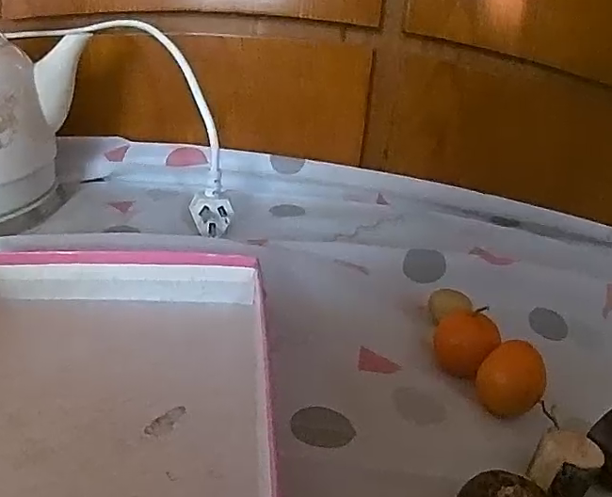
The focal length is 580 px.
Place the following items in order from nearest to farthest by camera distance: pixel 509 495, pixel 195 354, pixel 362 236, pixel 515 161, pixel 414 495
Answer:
pixel 509 495
pixel 414 495
pixel 195 354
pixel 362 236
pixel 515 161

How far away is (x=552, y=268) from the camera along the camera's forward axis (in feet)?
1.35

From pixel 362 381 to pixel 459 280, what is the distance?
145 mm

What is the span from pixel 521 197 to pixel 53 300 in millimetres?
442

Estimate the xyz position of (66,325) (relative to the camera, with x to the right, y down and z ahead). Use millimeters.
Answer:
(-133, 39, 302)

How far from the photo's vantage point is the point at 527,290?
0.41 metres

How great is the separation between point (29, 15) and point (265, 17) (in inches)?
9.03

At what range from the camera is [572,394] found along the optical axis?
0.32 meters

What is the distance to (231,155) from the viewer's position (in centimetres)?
51.3

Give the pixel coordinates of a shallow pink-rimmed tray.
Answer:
(261, 442)

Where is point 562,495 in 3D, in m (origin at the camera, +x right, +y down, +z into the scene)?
(0.121, 0.105, 0.228)

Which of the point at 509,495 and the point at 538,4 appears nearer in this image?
the point at 509,495

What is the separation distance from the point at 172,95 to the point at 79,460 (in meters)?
0.40

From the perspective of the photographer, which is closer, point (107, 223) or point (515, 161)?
point (107, 223)

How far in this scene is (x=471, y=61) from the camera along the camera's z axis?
0.51 m

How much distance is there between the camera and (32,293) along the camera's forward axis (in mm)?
323

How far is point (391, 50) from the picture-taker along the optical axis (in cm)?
51.4

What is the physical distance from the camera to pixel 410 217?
50.0 cm
